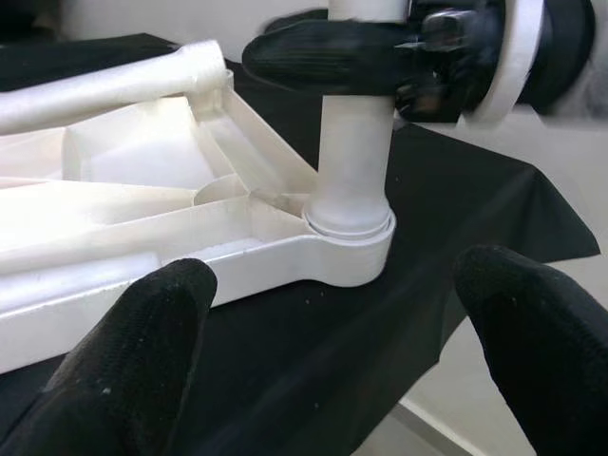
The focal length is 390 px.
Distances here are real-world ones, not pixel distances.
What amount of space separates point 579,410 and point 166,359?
0.071 m

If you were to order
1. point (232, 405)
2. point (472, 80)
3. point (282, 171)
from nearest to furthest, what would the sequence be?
point (472, 80), point (232, 405), point (282, 171)

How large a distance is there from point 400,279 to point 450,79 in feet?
0.512

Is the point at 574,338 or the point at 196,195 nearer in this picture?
the point at 574,338

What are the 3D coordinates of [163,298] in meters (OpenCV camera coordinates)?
(-0.028, 0.013, 0.073)

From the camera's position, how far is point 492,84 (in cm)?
14.5

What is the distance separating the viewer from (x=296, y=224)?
9.93 inches

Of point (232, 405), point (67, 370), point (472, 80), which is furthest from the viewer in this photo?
point (232, 405)

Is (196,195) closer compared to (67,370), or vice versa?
(67,370)

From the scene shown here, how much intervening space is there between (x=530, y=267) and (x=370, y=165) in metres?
0.135

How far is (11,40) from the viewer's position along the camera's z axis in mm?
863

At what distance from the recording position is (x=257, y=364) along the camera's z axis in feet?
0.708

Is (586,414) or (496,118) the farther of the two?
(496,118)

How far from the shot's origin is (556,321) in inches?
2.67

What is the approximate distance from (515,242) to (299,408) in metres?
0.270

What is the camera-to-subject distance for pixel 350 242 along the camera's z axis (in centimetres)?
23.9

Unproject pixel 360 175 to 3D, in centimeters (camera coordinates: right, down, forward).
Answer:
(2.8, -3.1, 21.1)

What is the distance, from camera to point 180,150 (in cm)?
38.2

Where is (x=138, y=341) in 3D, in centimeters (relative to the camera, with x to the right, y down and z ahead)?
(-2.9, 1.8, 6.5)

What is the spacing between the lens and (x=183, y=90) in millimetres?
311

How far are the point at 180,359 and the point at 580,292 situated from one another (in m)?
0.078

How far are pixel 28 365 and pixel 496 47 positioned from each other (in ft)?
0.824

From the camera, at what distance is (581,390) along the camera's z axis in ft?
0.203
